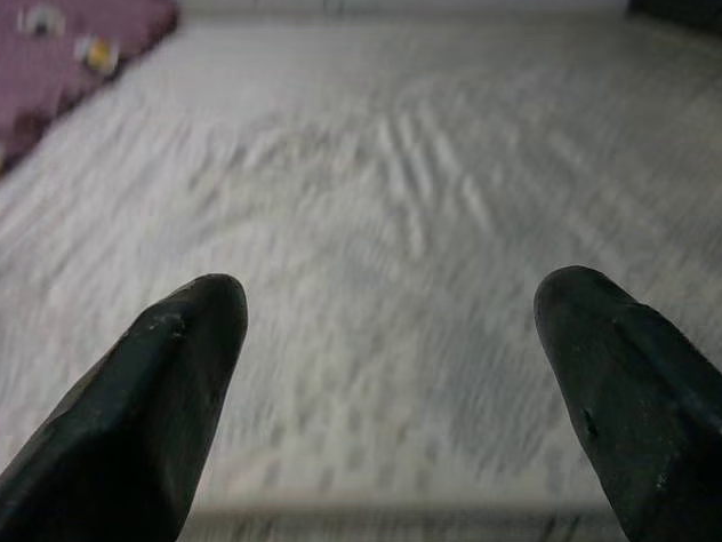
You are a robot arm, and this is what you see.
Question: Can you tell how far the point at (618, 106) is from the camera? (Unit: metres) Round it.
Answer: 0.65 meters.

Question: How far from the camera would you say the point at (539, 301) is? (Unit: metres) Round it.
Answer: 0.10 meters.

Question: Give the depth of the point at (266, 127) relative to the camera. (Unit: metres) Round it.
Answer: 0.59 meters.

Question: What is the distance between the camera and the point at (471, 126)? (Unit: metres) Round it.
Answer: 0.59 meters.

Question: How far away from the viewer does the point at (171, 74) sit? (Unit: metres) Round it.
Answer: 0.78 meters.

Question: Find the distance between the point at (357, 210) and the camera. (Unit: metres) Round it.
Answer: 0.42 meters.

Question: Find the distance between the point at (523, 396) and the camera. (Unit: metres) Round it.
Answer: 0.25 meters.

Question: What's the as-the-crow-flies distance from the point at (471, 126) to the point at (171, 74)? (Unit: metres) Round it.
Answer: 0.52 meters.

